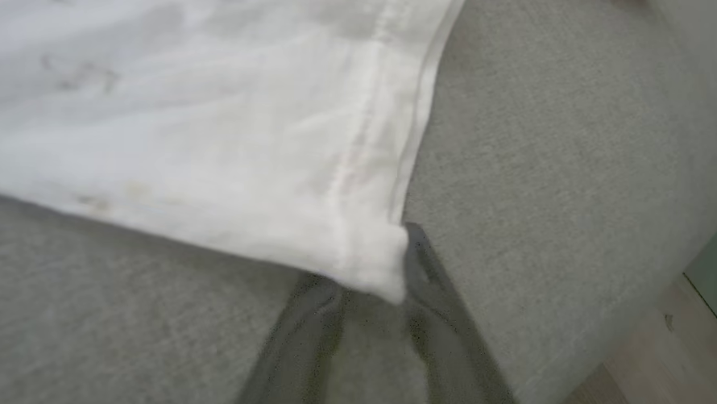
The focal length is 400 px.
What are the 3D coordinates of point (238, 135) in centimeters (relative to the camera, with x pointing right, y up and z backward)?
(-2.7, 1.5, -8.8)

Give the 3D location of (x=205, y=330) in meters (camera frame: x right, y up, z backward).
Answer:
(-0.030, -0.025, -0.079)

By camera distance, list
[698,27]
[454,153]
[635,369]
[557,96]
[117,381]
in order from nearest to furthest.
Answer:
1. [117,381]
2. [454,153]
3. [557,96]
4. [698,27]
5. [635,369]

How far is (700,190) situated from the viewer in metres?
0.186

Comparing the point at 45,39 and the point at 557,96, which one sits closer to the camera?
the point at 45,39

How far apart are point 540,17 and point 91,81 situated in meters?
0.159

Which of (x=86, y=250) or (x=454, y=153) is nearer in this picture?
(x=86, y=250)

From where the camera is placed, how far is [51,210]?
0.073m

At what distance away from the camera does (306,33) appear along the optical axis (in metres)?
0.100

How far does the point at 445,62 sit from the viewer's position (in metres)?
0.126

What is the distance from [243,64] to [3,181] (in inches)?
2.05

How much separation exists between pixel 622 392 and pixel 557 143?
564mm

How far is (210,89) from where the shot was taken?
0.089 m

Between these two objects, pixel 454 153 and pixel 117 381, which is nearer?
pixel 117 381

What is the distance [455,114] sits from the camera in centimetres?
12.1

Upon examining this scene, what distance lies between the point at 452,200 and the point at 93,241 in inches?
3.38

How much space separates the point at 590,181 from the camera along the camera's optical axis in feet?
0.471

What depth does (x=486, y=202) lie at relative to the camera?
0.118m

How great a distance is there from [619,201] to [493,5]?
90 mm

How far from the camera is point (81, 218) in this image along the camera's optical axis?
0.075 meters

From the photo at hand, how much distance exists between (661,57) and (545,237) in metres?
0.148

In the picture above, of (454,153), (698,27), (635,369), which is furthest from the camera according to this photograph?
(635,369)

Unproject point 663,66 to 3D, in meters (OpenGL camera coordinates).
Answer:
(0.158, 0.070, -0.194)
